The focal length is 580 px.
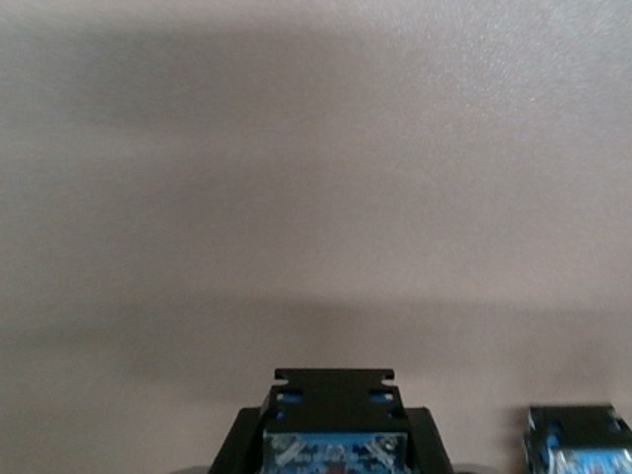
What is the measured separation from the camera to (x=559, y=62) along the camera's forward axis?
0.568ft

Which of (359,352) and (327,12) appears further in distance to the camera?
(359,352)

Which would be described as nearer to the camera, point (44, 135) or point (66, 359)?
point (44, 135)

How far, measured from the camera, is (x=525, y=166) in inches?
7.27

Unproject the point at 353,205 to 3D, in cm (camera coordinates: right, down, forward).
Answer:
(1.3, -1.1, 19.4)

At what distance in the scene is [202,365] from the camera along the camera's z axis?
0.219 metres

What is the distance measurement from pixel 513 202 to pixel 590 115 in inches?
1.46

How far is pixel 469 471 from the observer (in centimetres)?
12.4

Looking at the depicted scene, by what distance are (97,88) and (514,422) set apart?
189mm

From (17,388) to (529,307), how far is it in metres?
0.192

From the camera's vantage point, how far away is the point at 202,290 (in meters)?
0.209

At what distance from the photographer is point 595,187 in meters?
0.185

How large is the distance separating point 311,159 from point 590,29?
9.7cm

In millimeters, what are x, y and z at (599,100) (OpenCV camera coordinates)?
(91, -44, 176)

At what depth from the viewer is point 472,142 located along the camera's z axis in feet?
0.603

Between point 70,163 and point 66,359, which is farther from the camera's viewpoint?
point 66,359

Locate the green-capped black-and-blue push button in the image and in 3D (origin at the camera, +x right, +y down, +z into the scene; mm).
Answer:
(333, 465), at (4, 52, 133)

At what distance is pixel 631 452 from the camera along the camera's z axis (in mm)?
190
